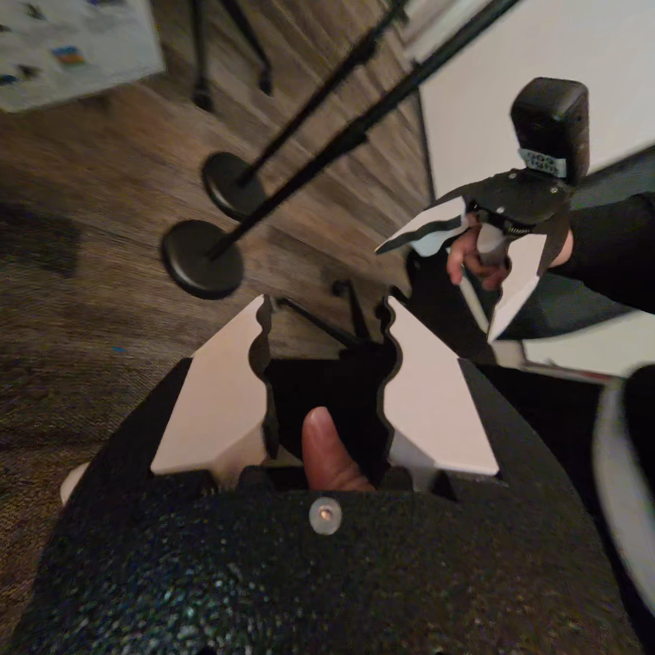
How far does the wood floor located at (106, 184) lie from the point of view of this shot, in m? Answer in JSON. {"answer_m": 0.689}
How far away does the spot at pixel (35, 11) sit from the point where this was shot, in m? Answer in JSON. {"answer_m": 0.370}
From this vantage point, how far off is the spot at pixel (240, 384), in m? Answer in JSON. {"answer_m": 0.083}
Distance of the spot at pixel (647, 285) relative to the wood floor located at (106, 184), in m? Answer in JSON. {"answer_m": 1.025}
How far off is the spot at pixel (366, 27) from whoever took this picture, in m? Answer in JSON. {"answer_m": 2.171}
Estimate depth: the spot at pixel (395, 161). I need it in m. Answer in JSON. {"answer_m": 2.062}
